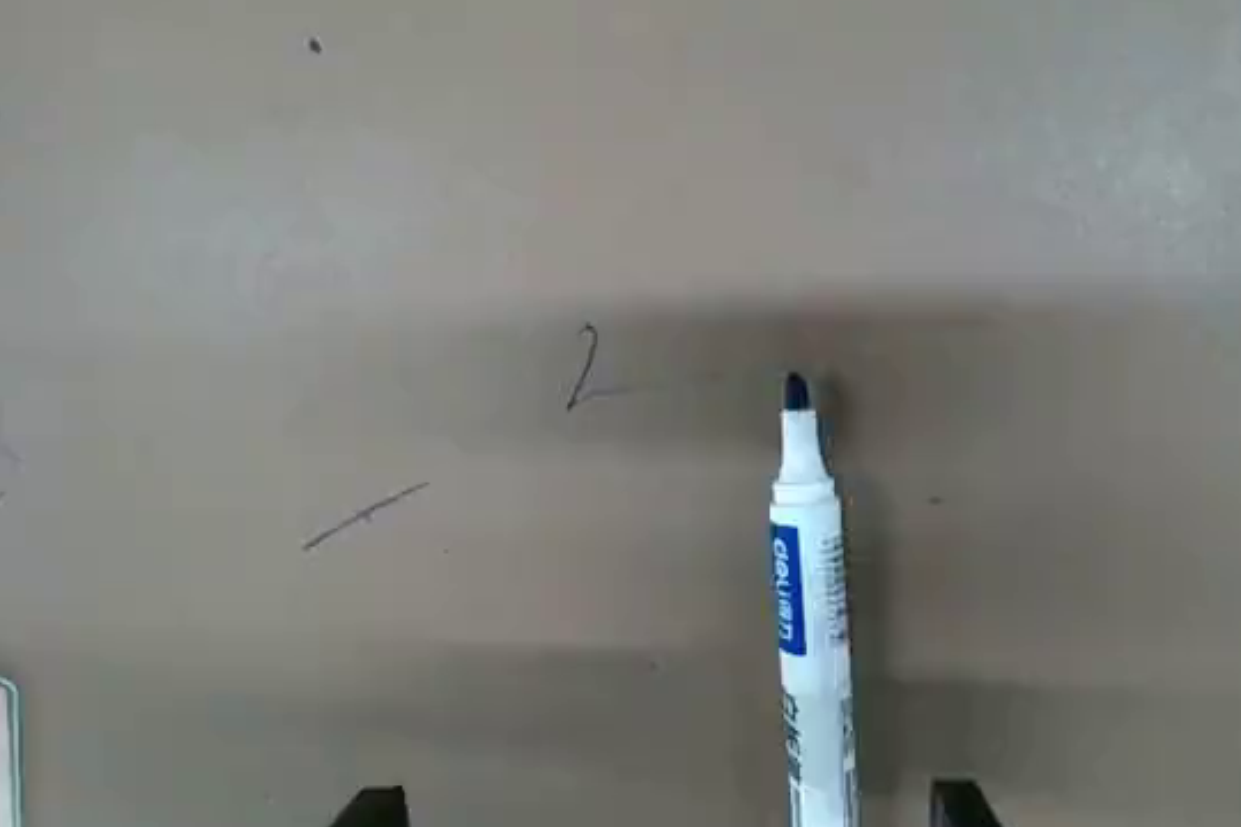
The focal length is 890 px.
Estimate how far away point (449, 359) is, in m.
0.212
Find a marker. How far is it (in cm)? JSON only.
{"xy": [816, 727], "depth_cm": 17.5}
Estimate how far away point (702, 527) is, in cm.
20.2
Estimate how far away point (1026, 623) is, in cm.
18.5
